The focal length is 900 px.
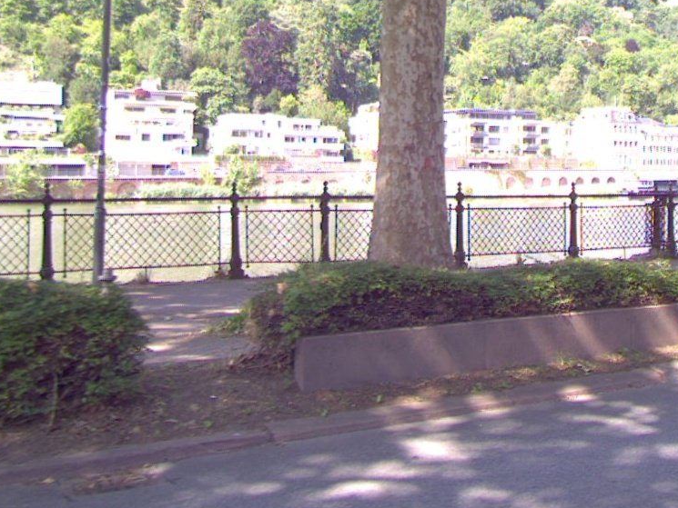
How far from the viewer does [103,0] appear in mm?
8901

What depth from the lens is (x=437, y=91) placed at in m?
9.25

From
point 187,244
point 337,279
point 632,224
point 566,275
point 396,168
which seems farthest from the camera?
point 632,224

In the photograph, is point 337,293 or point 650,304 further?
point 650,304

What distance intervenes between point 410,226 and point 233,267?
4366 mm

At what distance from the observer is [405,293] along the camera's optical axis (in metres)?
6.61

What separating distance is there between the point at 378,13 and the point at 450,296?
3.50 meters

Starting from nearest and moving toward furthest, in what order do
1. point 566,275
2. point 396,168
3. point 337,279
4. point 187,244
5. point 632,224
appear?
1. point 337,279
2. point 566,275
3. point 396,168
4. point 187,244
5. point 632,224

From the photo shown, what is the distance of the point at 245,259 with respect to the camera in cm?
1293

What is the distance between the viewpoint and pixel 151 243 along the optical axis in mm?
12212

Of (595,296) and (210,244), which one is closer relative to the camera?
(595,296)

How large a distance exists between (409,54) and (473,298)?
9.82 ft

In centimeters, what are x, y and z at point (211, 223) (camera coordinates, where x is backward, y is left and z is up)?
(-1256, 175, 42)

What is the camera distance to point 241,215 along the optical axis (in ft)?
41.9

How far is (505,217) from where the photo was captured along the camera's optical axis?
1414cm

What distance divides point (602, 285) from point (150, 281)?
6.17 meters

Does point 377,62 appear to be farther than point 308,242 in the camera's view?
No

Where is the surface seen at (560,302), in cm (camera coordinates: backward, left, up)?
(-729, -181, -37)

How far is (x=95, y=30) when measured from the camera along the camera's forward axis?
898 centimetres

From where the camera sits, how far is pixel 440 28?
884cm

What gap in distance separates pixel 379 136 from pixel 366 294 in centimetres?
277

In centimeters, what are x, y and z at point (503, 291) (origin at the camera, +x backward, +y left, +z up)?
(-702, -129, -28)

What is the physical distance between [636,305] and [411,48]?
3283mm
